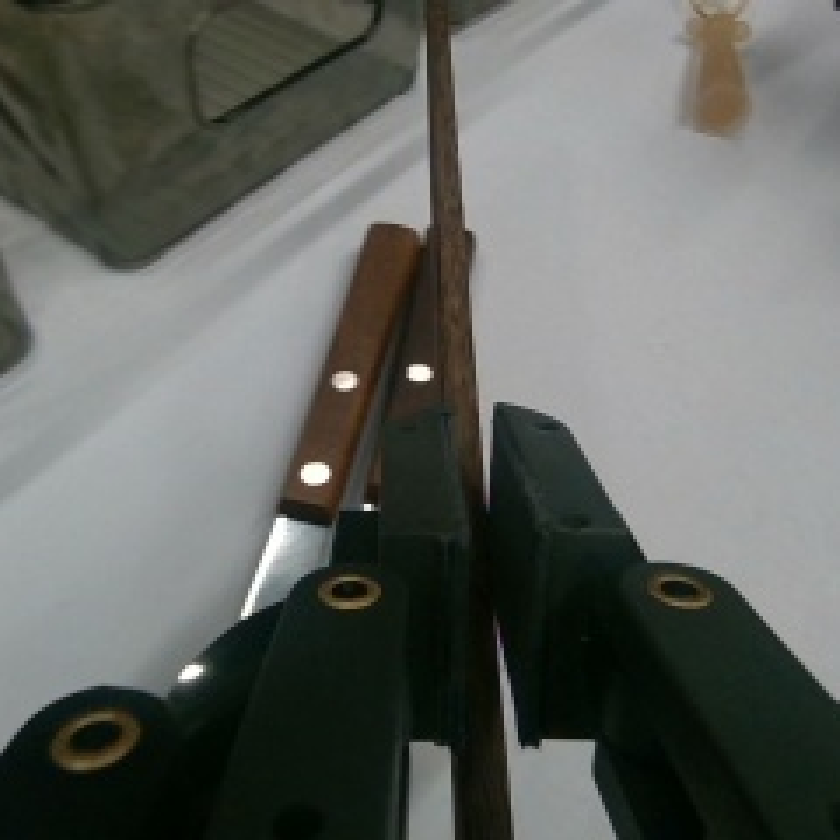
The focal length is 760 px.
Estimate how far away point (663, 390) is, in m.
0.21
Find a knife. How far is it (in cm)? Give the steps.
Pixel: (320, 474)
Opposite edges: (310, 416), (363, 433)
Apparent size = sqrt((363 - 310)**2 + (433 - 416)**2) = 56 px
True size ~ 1.4 cm
Distance = focal length * true size / apparent size = 760 * 1.4 / 56 = 19.0 cm
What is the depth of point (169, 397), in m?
0.20
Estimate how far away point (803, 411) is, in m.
0.21
